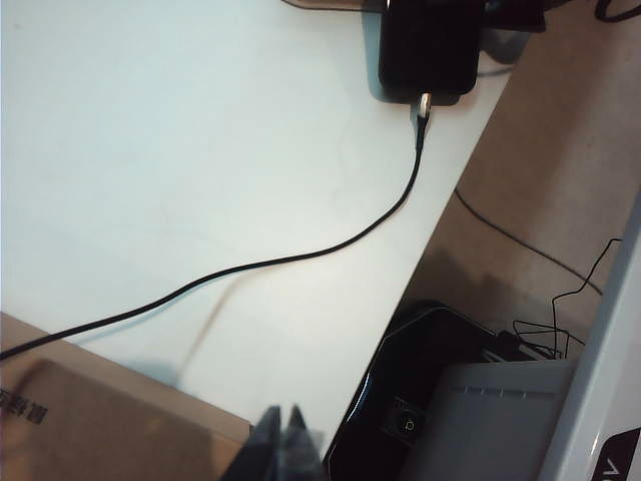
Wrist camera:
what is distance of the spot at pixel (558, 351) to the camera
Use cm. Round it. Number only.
113
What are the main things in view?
white tabletop, black device, cables, cardboard, grey bin-like object, gripper tip
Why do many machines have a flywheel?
A flywheel stores rotational energy and helps keep the machine's speed steady.
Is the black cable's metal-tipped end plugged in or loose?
plugged in
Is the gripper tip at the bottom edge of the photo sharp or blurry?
blurry
